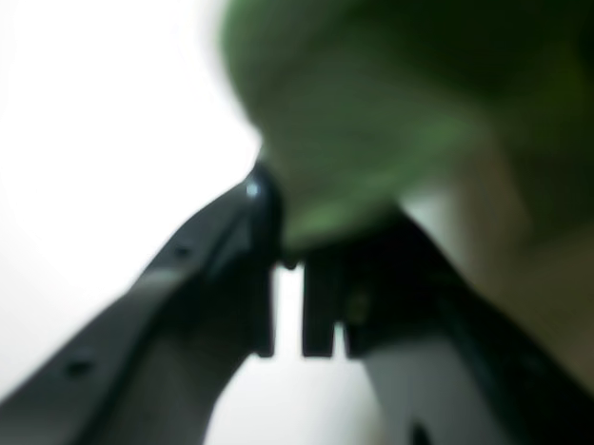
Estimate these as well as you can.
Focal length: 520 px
Operator: Out of point [548, 278] and point [89, 134], which one is the farther away?
Robot: point [89, 134]
Operator: Hey, which is nearer the camera, point [7, 178] or point [585, 315]?
Robot: point [585, 315]
Operator: Camera distance of point [6, 327]? (in cm) Leave out the unit.
Robot: 17.8
Operator: Depth reading at point [197, 177]? (in cm) Leave out the unit.
Robot: 19.4
Operator: Length of the straight line joining point [572, 273] and point [548, 278]? (in cm) Leave out the unit.
Robot: 0.9
Operator: Say the depth of point [572, 273]. (in cm) Leave out the unit.
Robot: 16.8
Operator: How far apart are point [6, 327] and point [197, 177] in real space, point to point? (in cm) Leave out the unit.
Robot: 8.3
